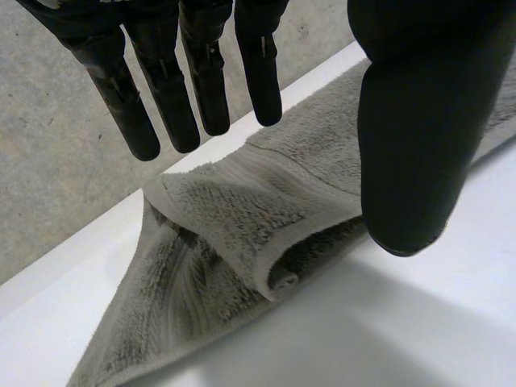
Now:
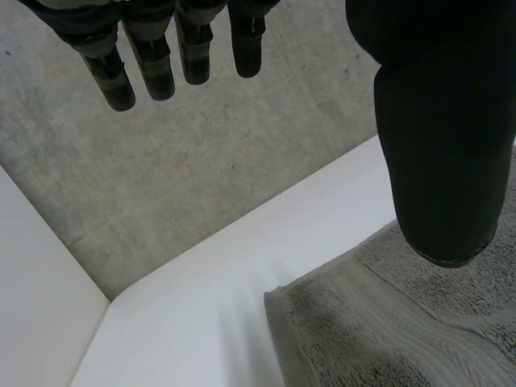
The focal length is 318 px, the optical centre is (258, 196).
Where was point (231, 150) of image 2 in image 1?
[95, 113]
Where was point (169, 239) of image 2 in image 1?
[13, 242]
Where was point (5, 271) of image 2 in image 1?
out of view
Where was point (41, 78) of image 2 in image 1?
out of view
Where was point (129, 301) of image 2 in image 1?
out of view
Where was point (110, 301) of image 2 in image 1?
out of view
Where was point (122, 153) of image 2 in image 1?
out of view
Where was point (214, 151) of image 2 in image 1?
[68, 114]
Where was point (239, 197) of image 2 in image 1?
[113, 175]
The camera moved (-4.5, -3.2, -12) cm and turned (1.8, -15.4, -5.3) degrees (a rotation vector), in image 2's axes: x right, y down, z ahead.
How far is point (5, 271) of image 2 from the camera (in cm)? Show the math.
Match in image 1: out of view, so can't triangulate
Depth by eye ≈ 43.3 cm
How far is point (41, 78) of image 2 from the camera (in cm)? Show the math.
Match in image 1: out of view, so can't triangulate
Depth by eye ≈ 55.7 cm
